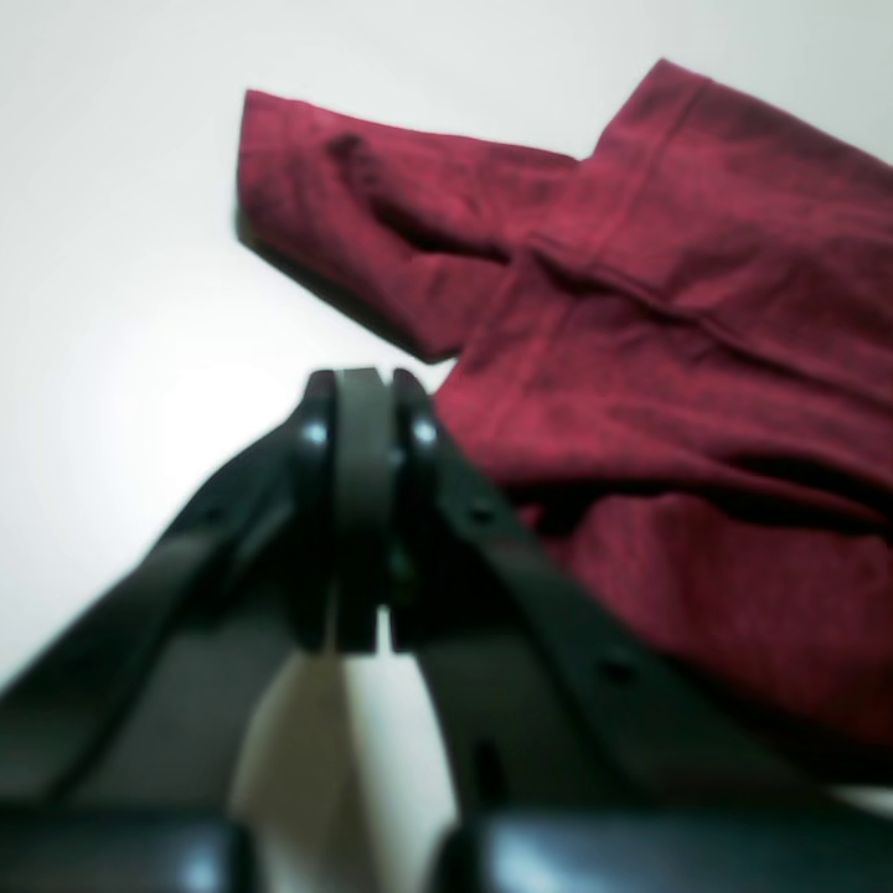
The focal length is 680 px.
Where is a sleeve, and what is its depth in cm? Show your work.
Position in the image: (398, 208)
Edge pixels: (240, 204), (507, 260)
Apparent size = sqrt((507 - 240)**2 + (260 - 204)**2) = 273 px
Real size ~ 7.4 cm
Depth = focal length * real size / apparent size = 680 * 7.4 / 273 = 18.4 cm
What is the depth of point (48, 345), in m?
0.155
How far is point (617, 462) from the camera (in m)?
0.143
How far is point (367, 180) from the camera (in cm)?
18.3
